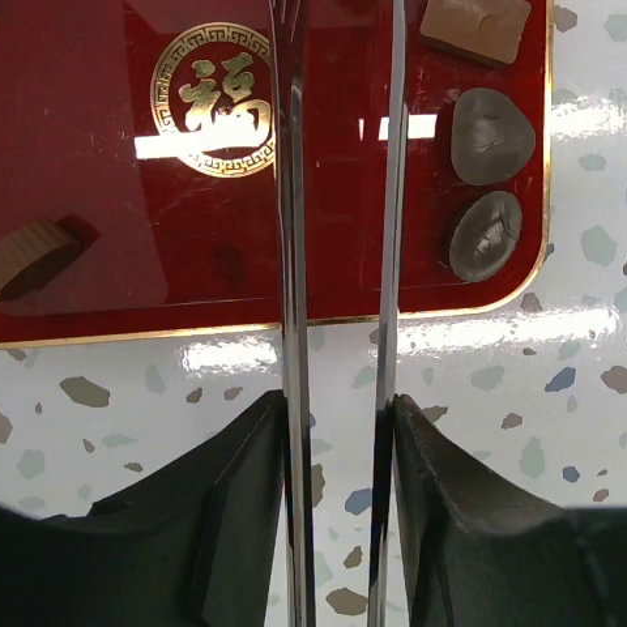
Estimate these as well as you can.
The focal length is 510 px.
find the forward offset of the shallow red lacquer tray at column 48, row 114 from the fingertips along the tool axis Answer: 104 millimetres.
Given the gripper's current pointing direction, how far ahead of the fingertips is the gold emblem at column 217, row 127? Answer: 104 millimetres.
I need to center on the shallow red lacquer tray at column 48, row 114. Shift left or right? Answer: Left.
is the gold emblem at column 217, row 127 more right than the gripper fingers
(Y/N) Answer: N.
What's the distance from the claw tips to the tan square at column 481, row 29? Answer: 136 millimetres.
